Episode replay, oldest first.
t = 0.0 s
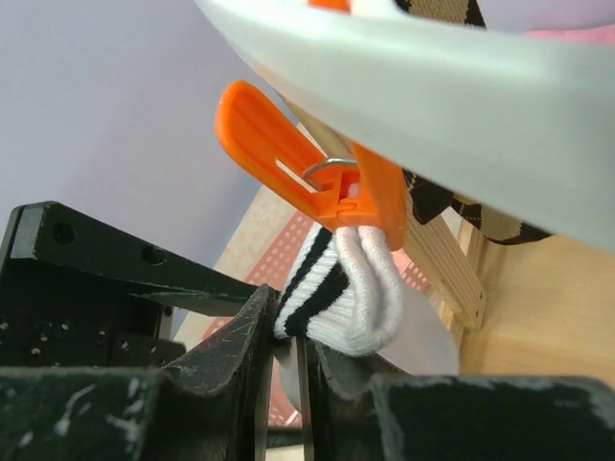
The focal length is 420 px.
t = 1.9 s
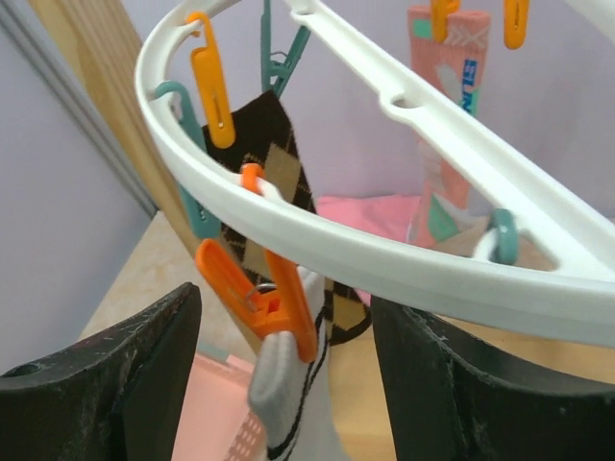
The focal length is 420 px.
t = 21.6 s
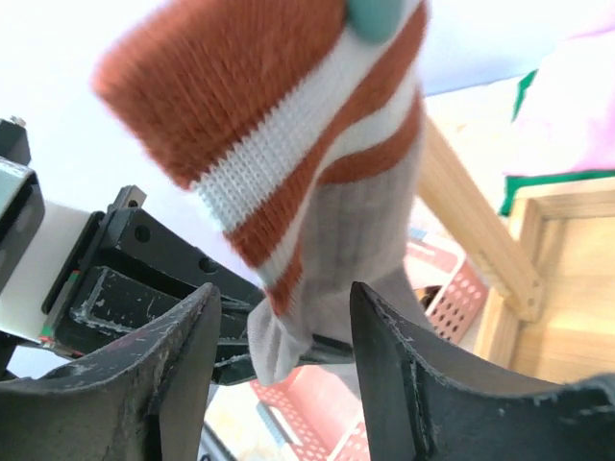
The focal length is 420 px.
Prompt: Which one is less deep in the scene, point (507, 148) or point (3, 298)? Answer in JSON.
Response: {"estimate": "point (3, 298)"}

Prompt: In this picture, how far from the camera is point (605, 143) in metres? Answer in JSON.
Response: {"estimate_m": 0.442}

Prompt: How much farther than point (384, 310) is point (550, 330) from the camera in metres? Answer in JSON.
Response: {"estimate_m": 0.301}

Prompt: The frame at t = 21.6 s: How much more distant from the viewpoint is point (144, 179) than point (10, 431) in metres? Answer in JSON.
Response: {"estimate_m": 0.656}

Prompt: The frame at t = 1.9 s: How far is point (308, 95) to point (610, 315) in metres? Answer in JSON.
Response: {"estimate_m": 0.592}

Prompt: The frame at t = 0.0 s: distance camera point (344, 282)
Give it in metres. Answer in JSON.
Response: {"estimate_m": 0.103}

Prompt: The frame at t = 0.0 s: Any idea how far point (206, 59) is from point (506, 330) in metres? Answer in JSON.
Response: {"estimate_m": 0.638}

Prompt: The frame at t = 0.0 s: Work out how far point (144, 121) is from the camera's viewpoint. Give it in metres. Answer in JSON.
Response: {"estimate_m": 0.691}

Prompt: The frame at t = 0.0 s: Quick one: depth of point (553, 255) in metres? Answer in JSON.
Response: {"estimate_m": 0.458}

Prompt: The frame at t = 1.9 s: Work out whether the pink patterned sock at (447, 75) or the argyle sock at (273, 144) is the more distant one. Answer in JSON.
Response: {"estimate": "pink patterned sock"}

